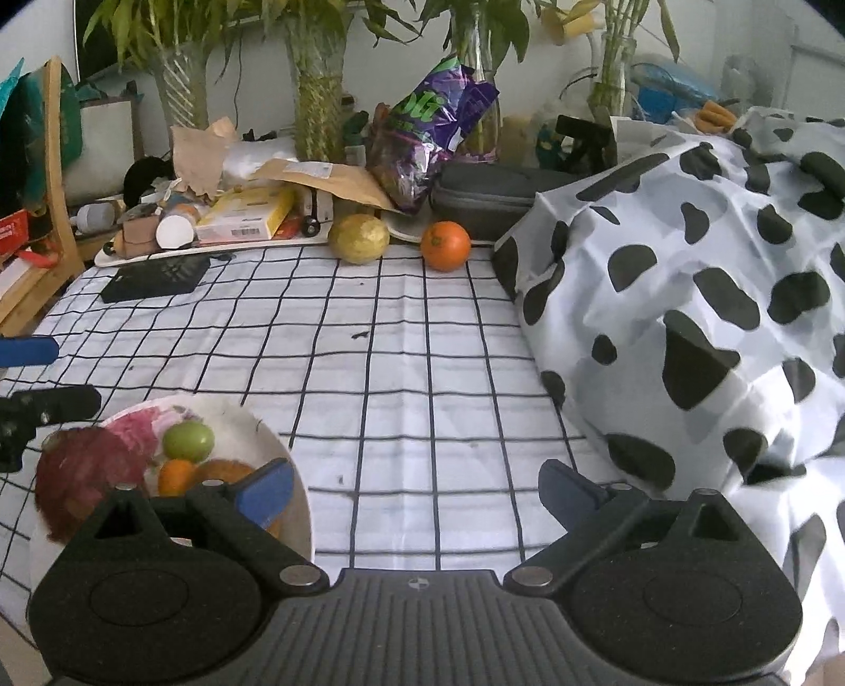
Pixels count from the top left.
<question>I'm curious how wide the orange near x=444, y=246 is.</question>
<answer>The orange near x=444, y=246: about 5.0cm.</answer>
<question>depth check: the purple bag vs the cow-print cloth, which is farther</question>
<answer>The purple bag lies farther out.</answer>
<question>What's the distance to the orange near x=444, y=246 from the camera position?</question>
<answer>37.2cm.</answer>
